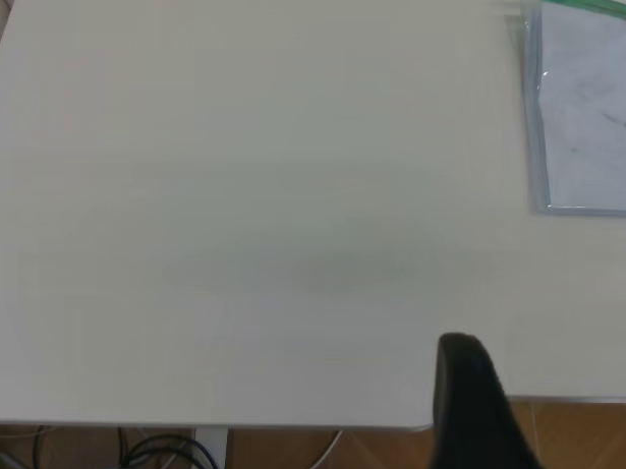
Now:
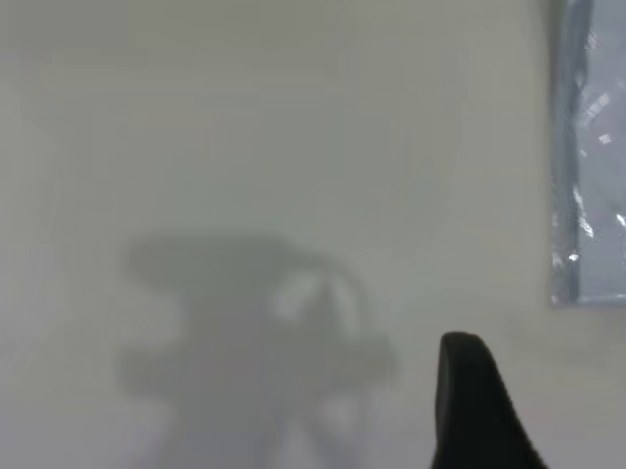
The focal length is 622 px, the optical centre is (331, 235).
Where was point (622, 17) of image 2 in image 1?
[567, 40]
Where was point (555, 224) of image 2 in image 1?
[528, 159]
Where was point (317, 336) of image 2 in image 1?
[351, 218]
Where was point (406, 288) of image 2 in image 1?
[417, 193]
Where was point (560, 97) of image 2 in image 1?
[526, 84]
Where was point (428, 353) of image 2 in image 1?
[433, 236]
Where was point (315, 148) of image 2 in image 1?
[355, 106]
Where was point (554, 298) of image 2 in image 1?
[530, 207]
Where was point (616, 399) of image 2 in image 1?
[586, 280]
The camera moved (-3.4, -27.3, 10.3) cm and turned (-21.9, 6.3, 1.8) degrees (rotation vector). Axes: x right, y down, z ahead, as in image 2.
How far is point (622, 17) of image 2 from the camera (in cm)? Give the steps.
In image 1: (567, 40)
Lens distortion: small
Corrected for the turn = (567, 40) rotated by (21.9, -6.3, -1.8) degrees = (523, -267)
Disparity in y = -267 - 17 = -284 px
Pixels from centre = -267 - 235 = -502 px
Depth = (focal length * move down - pixels from centre * move ahead) / disparity = (622 * (-27.3) - (-502) * 10.3) / (-284) = (-16980.6 - (-5170.6)) / (-284) = -11810 / (-284) = 41.6 cm
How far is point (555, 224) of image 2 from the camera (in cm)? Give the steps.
In image 1: (528, 159)
Lens distortion: small
Corrected for the turn = (528, 159) rotated by (21.9, -6.3, -1.8) degrees = (468, -107)
Disparity in y = -107 - 224 = -331 px
Pixels from centre = -107 - 235 = -342 px
Depth = (focal length * move down - pixels from centre * move ahead) / disparity = (622 * (-27.3) - (-342) * 10.3) / (-331) = (-16980.6 - (-3522.6)) / (-331) = -13458 / (-331) = 40.7 cm
